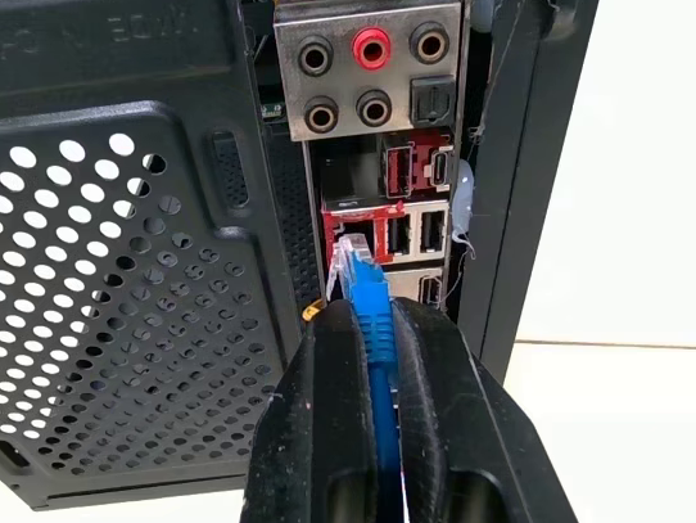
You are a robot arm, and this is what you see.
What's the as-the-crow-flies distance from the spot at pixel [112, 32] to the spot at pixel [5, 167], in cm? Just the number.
3.9
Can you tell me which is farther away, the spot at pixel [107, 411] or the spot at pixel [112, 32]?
spot at pixel [107, 411]
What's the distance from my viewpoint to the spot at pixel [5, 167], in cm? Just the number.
10.3
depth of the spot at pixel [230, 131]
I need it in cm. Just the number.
10.7
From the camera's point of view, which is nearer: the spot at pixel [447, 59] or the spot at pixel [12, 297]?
spot at pixel [447, 59]
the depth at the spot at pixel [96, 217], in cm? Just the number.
11.4
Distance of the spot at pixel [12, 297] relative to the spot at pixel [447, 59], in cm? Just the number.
12.0
